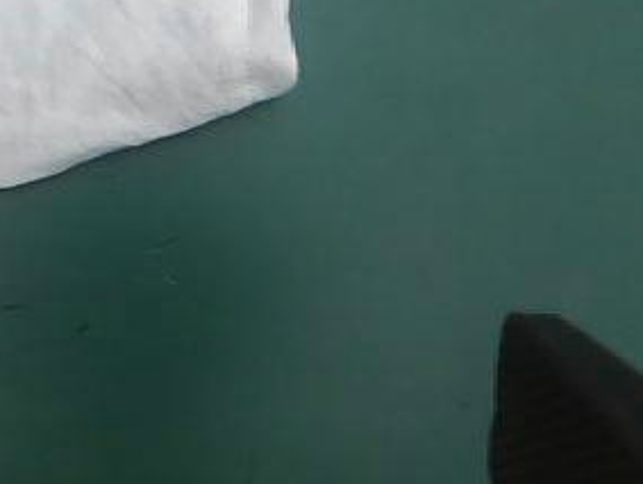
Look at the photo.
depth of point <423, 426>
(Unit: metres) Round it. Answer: 0.31
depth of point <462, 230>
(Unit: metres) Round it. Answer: 0.31
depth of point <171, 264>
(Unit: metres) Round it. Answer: 0.30
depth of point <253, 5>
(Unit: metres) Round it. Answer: 0.30
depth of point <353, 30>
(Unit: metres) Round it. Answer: 0.30
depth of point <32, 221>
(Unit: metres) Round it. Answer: 0.29
